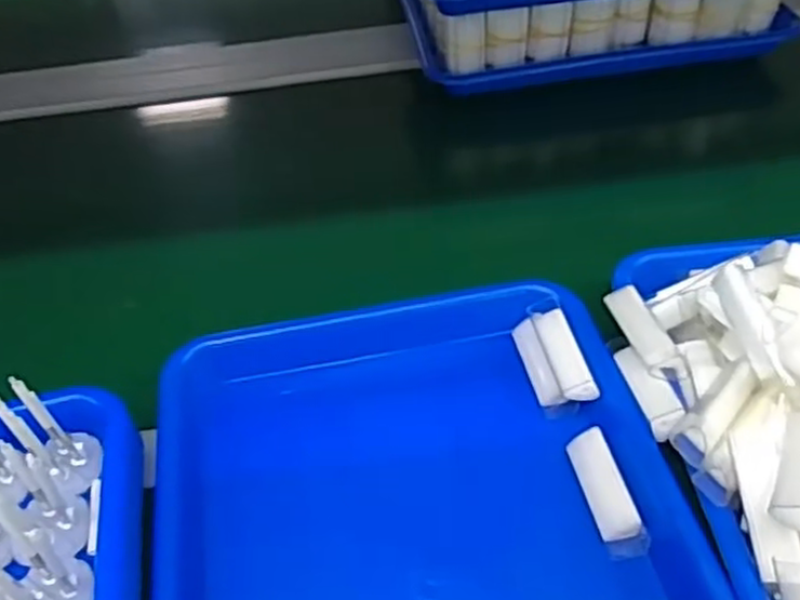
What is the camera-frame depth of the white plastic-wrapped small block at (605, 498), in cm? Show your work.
Edges: (579, 434), (632, 554)
Real span across the view ≈ 6.5 cm
Span in the image = √((632 − 579)² + (554 − 434)²) = 131 px
Focal length ≈ 740 px
Depth = focal length × real span / span in the image = 740 × 6.5 / 131 = 36.7 cm
